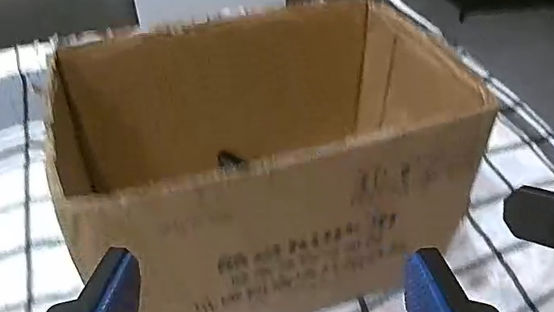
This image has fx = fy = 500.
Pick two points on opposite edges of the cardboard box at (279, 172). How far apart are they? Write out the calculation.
Real span ≈ 19.9 cm
Edge pixels: (244, 16), (310, 311)
Span in the image = √((310 - 244)² + (311 - 16)²) = 302 px
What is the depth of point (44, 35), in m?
0.633
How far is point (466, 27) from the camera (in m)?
2.272
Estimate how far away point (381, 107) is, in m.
0.378
